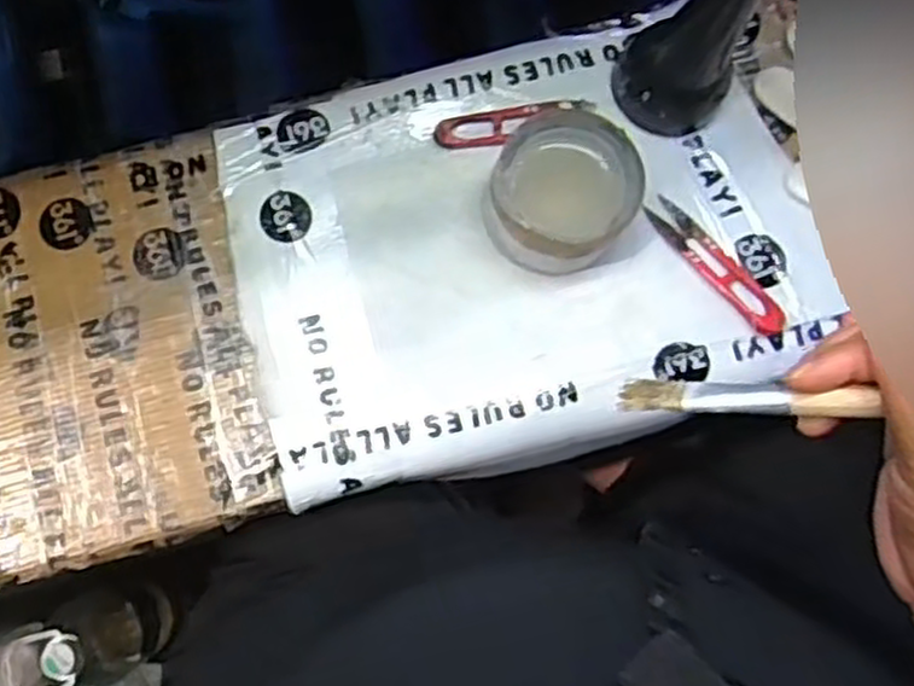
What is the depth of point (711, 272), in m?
0.532
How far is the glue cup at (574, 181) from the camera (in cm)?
52.5
